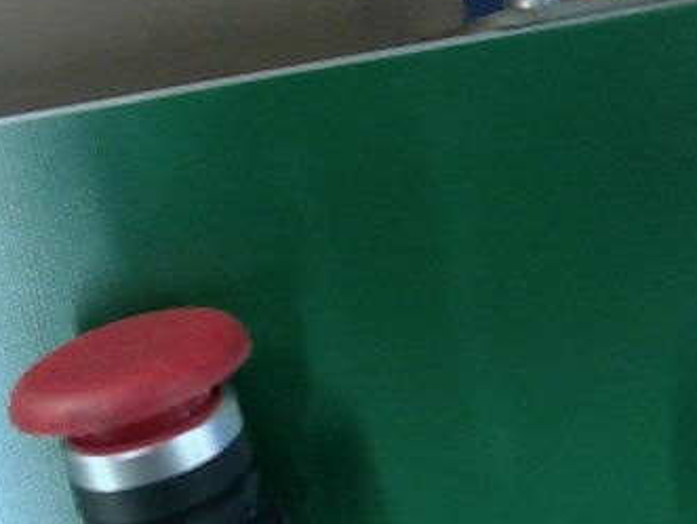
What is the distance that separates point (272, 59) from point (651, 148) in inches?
3.83

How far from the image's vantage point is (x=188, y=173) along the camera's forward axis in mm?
166

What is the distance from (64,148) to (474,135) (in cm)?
6.9

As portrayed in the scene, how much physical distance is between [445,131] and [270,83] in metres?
0.030

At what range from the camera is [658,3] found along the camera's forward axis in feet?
0.547

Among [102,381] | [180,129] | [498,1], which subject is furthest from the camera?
[498,1]

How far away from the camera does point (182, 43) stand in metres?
0.231

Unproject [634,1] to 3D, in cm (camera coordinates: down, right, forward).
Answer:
(-4.3, 4.7, 16.8)

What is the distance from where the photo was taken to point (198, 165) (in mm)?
165

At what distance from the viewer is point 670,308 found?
0.177m

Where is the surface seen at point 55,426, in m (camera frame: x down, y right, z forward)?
(0.025, -0.044, 0.143)

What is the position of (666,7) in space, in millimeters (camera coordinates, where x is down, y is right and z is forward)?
(-42, 52, 166)

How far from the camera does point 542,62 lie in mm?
166

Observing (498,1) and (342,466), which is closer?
(342,466)

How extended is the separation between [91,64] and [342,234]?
0.095m

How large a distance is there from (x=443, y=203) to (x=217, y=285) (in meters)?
0.041

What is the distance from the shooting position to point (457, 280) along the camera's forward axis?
0.567 feet

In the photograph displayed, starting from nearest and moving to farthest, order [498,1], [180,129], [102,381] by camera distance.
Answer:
[102,381] → [180,129] → [498,1]

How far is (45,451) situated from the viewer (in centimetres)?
17.4

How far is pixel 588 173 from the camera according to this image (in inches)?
6.72

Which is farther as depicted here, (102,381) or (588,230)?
(588,230)
